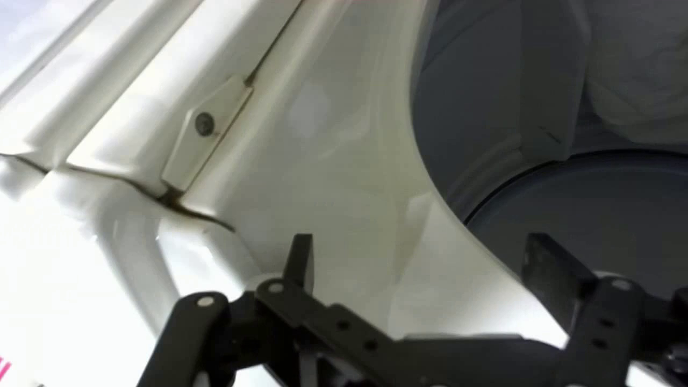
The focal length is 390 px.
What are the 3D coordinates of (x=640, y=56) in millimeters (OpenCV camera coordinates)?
(374, -177, 502)

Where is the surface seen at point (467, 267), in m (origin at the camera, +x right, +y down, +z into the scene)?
(0.053, 0.032, 0.174)

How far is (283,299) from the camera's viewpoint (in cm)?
10.9

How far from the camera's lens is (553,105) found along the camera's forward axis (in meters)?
0.60

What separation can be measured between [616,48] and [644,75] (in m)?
0.06

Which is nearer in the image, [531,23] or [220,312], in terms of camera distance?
[220,312]

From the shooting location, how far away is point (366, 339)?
89 millimetres

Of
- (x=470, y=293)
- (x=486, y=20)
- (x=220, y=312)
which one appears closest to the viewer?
(x=220, y=312)

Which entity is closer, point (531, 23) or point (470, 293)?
point (470, 293)

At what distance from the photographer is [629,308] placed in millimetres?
98

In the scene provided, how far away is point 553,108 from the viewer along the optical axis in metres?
0.61

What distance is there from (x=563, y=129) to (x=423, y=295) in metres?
0.56

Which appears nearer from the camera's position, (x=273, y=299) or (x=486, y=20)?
(x=273, y=299)

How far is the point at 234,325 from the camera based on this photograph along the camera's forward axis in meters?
0.11

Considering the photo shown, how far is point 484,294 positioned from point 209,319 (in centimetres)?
11.5

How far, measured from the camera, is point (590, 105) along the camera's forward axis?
62.0cm

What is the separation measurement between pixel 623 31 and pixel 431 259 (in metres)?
0.49

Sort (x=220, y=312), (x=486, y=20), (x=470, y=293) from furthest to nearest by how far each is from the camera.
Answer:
(x=486, y=20)
(x=470, y=293)
(x=220, y=312)

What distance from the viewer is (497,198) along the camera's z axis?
0.81m

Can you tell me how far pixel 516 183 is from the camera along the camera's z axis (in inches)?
31.77

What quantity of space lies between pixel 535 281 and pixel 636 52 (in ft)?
1.66

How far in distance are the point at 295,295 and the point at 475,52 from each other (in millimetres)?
538

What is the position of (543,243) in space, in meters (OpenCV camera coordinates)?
(0.072, 0.018, 0.144)
